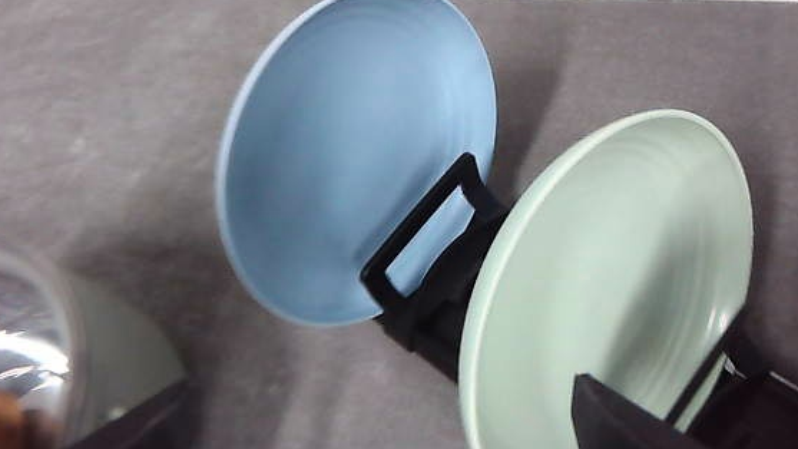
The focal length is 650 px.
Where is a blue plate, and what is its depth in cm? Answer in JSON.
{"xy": [370, 91], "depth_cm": 38.2}
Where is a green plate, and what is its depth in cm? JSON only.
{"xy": [616, 273], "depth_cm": 33.1}
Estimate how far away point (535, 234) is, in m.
0.270
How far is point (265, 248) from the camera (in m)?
0.359
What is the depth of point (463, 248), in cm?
43.3
